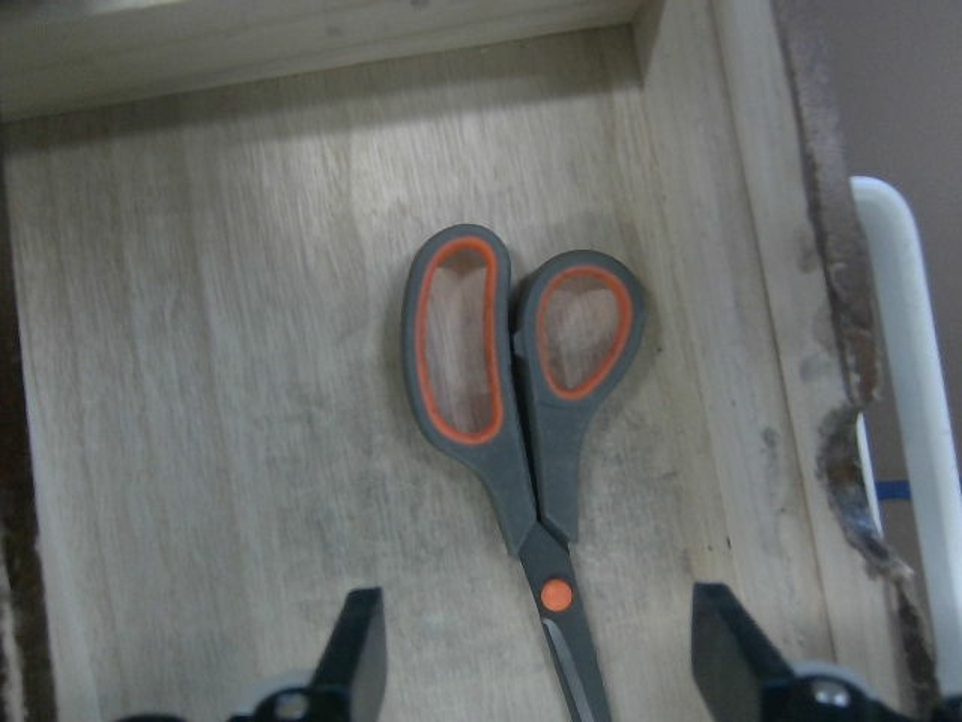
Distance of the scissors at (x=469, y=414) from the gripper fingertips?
The gap is 8.0 cm.

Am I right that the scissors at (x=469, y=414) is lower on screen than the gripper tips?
No.

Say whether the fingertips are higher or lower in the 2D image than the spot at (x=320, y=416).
In the 2D image, the fingertips appear lower than the spot at (x=320, y=416).

